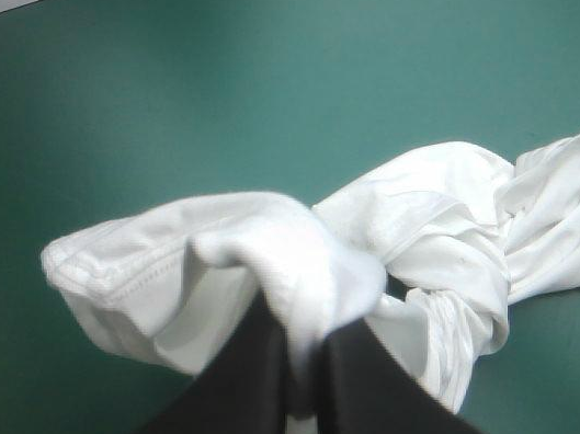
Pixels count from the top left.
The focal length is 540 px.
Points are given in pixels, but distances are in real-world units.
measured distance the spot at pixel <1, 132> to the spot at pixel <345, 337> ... 48.3 cm
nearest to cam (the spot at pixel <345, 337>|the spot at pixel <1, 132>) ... the spot at pixel <345, 337>
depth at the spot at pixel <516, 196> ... 44.3 cm
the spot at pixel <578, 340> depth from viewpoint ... 42.3 cm
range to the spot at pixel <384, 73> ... 52.6 cm
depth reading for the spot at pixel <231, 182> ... 47.1 cm
